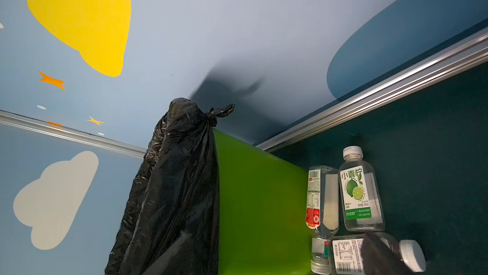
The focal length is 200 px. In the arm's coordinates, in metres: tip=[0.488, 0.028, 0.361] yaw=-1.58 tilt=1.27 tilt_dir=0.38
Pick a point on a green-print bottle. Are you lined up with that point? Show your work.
Green-print bottle: at (363, 218)
Spot straight below the gripper: (461, 265)
Offset right in the image ≈ -0.102 m
Offset up in the image ≈ 0.073 m
Image right, in the arm's axes = (cos(yaw), sin(yaw)) = (cos(-1.58), sin(-1.58)) = (-0.009, -1.000)
Image up, in the arm's axes = (-sin(yaw), cos(yaw)) = (1.000, -0.009)
Move = offset right × image right + offset up × image up = -0.102 × (-0.009, -1.000) + 0.073 × (1.000, -0.009) = (0.074, 0.101) m
Target = tip + move = (0.488, 0.028) + (0.074, 0.101) = (0.562, 0.129) m
Length of the move = √(0.074² + 0.101²) = 0.125 m
Lined up (within 0.02 m)? 0.125 ≥ 0.02, so no
